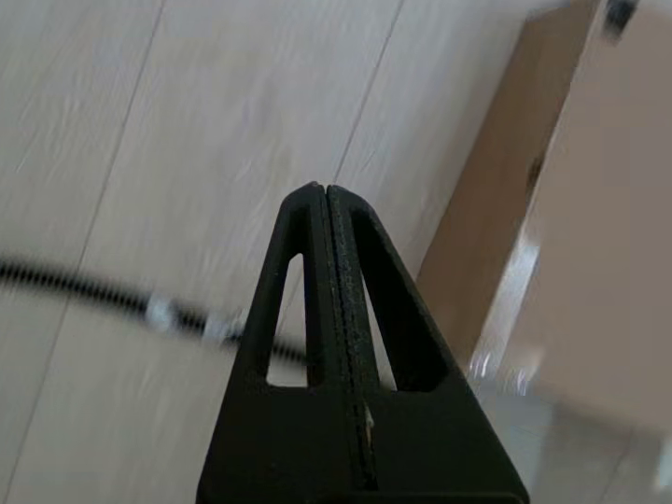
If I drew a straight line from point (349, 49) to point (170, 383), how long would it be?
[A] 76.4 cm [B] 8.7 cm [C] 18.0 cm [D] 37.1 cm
D
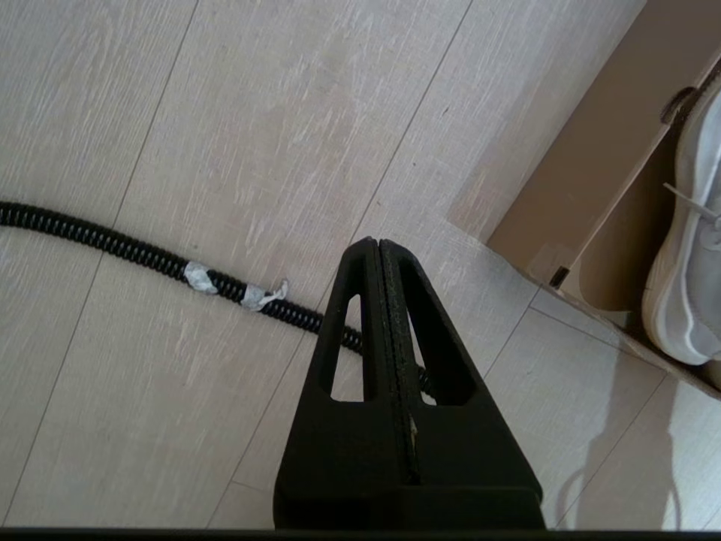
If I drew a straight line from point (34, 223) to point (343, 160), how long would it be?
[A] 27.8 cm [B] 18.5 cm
A
